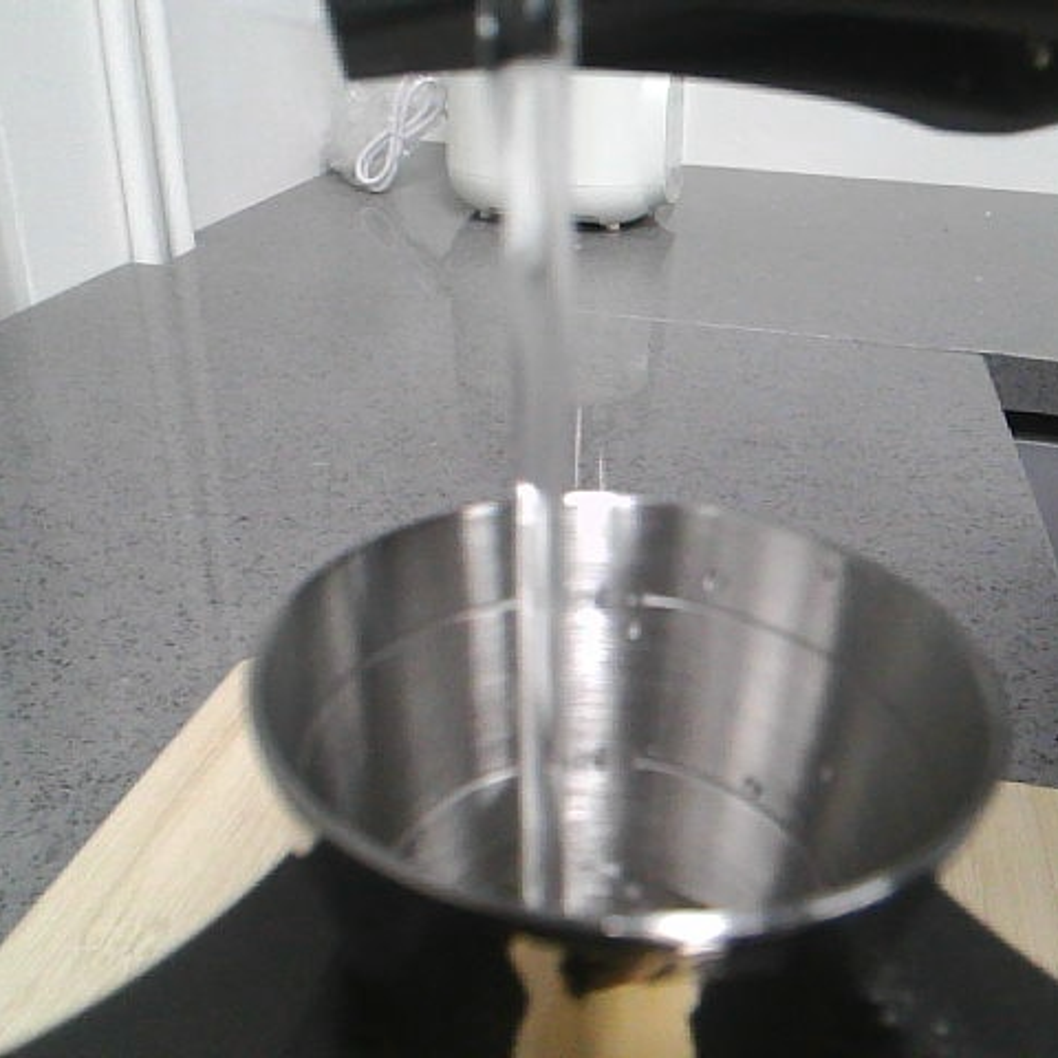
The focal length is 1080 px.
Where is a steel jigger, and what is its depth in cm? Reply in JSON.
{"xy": [627, 730], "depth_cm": 14.5}
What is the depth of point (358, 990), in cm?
6.8
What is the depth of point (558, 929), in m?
0.062
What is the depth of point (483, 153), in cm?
95.2
